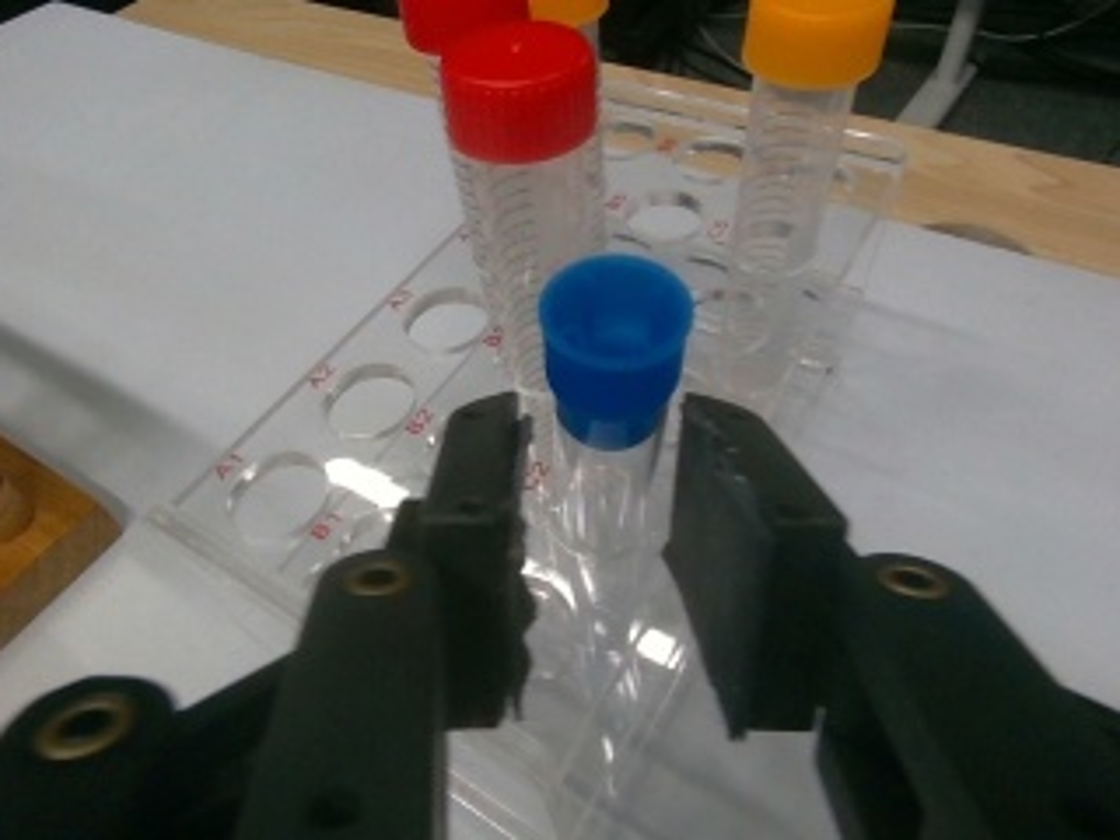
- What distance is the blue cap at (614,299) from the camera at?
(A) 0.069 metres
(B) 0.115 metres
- (A) 0.069 metres
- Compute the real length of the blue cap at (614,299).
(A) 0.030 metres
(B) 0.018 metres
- (B) 0.018 metres
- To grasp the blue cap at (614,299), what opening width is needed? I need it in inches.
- 0.5 inches
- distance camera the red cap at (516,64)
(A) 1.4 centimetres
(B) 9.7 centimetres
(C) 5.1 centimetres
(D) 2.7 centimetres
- (B) 9.7 centimetres
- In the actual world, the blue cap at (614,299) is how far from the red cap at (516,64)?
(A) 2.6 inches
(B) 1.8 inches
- (B) 1.8 inches
